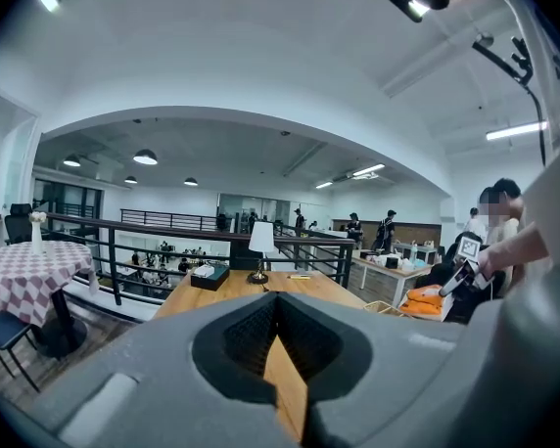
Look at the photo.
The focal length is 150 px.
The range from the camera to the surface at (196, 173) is 5.33 m.
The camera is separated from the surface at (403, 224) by 3.94 m.
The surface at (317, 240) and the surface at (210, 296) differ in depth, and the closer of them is the surface at (210, 296).
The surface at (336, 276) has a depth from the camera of 1.61 m.
